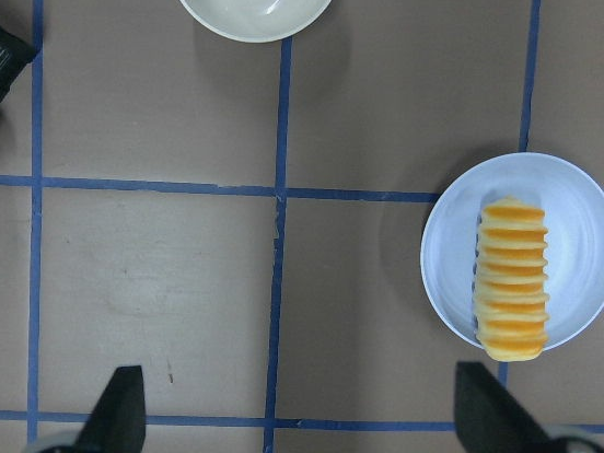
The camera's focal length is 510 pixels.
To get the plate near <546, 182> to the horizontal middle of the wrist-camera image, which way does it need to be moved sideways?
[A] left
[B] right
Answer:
[A] left
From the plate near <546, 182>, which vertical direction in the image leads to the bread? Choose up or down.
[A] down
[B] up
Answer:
[A] down
